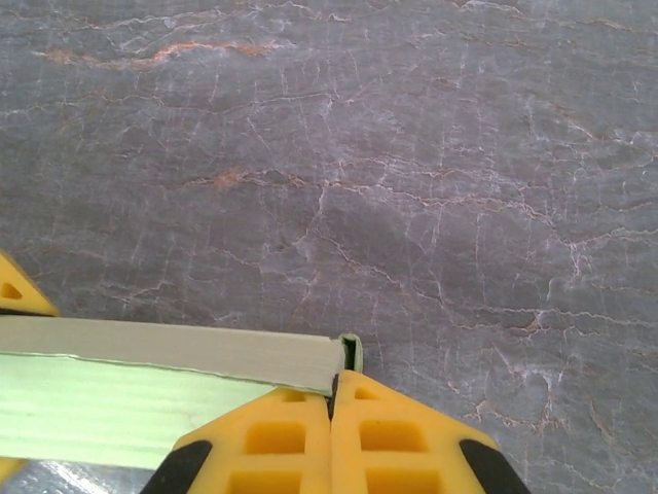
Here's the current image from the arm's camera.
Work out whether pixel column 308, row 329 or the box seen at column 155, row 382 is the more distant one. Pixel column 308, row 329
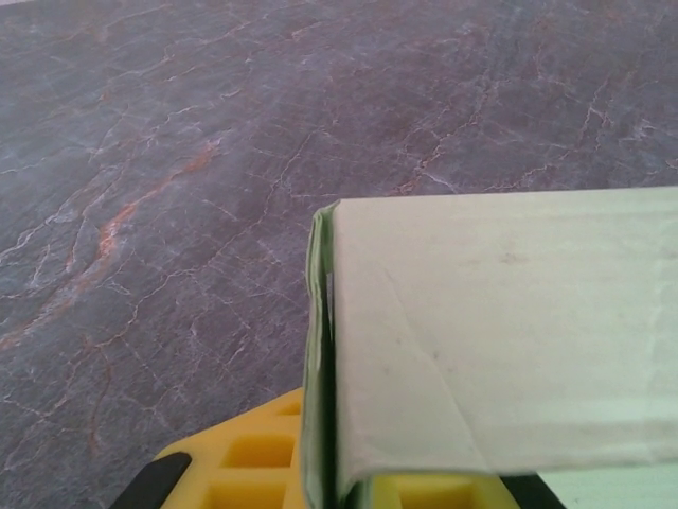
Work out whether pixel column 243, row 147 or pixel column 147, row 436 is the more distant one. Pixel column 243, row 147
